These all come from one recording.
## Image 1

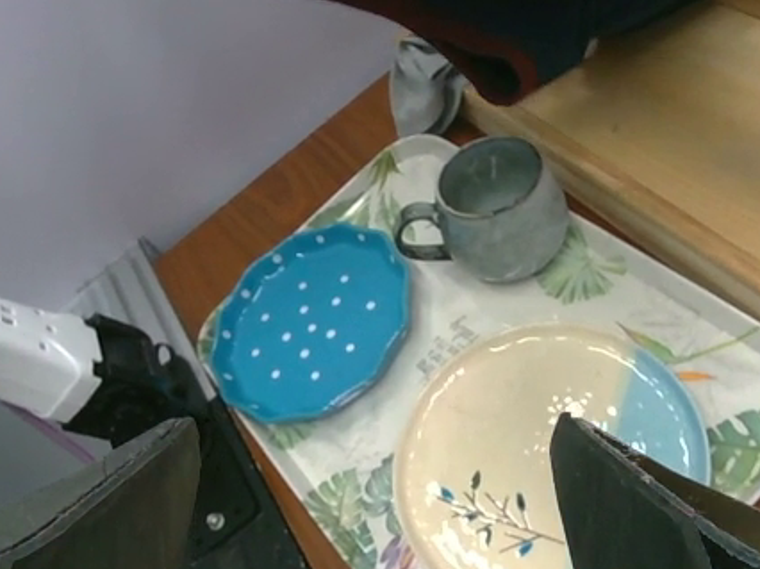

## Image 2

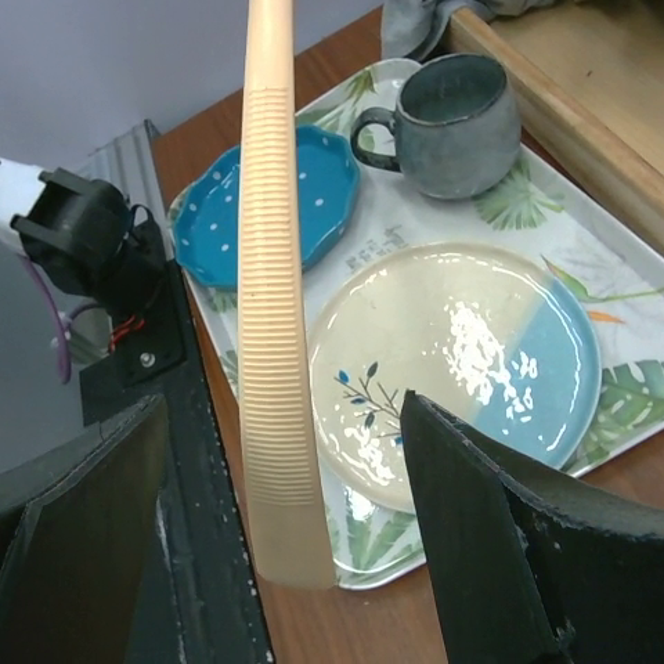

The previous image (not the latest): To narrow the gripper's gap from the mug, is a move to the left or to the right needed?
right
